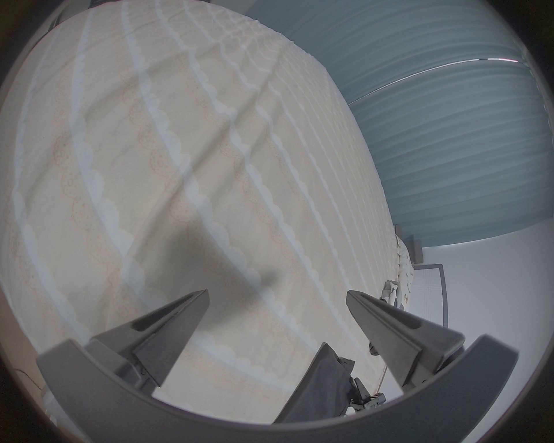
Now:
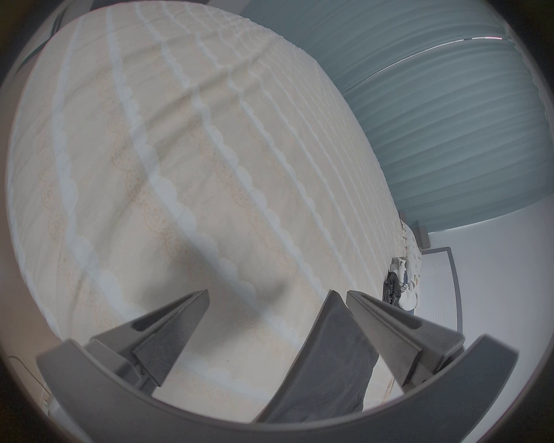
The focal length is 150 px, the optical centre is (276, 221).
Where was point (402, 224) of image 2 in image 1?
[398, 240]
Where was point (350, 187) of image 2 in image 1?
[353, 232]
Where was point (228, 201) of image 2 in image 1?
[239, 310]
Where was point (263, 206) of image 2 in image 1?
[271, 301]
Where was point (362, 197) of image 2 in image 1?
[363, 235]
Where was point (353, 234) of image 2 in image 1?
[351, 282]
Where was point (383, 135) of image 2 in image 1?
[387, 149]
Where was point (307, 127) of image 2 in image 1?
[318, 175]
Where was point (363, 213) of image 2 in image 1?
[362, 253]
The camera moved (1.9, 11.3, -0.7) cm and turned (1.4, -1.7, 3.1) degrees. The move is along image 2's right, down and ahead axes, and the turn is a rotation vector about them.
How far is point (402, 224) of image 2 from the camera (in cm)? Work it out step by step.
Match in image 1: (398, 240)
Lens distortion: too large to triangulate
Estimated depth ~ 108.7 cm
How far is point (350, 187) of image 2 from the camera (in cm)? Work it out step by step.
Match in image 1: (353, 232)
Lens distortion: too large to triangulate
Estimated depth ~ 36.1 cm
